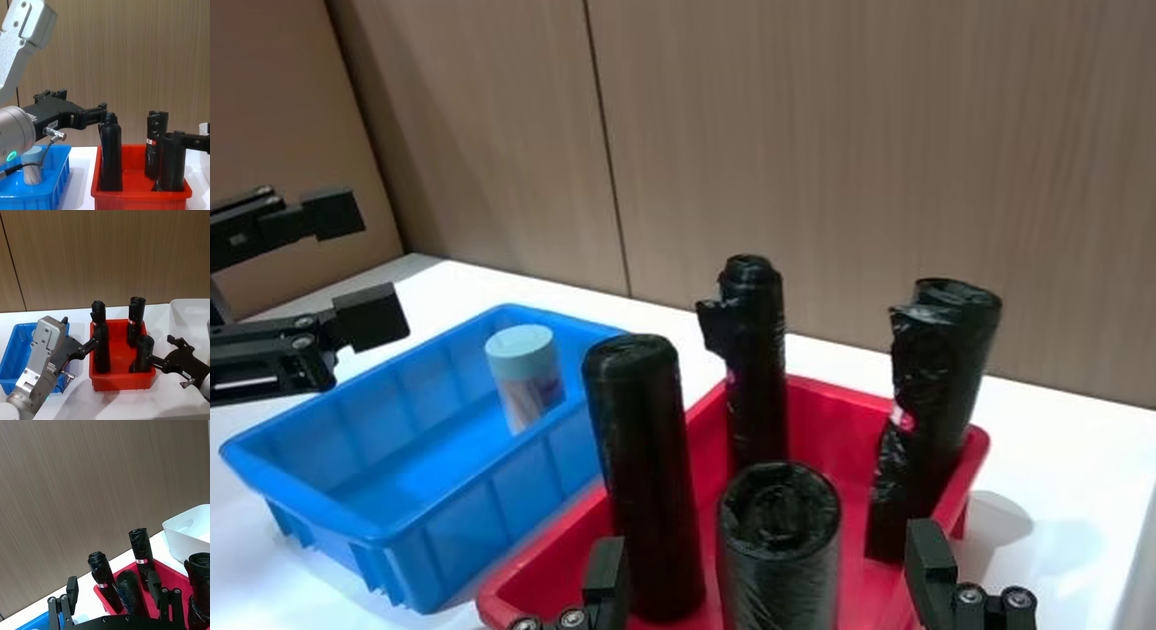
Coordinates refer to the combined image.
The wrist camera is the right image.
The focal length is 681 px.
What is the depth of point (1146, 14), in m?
0.423
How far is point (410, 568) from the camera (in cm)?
36.6
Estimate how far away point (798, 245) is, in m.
0.627
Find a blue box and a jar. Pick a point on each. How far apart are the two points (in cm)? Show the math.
Blue box: pixel (360, 465), depth ≈ 49.8 cm
Jar: pixel (526, 374), depth ≈ 49.3 cm
Gap in the image plane ≈ 14.2 cm
Depth gap = 49.8 - 49.3 = 0.5 cm
Distance = sqrt(gap in the image plane^2 + depth gap^2) = sqrt(14.2^2 + 0.5^2) = 14.2 cm
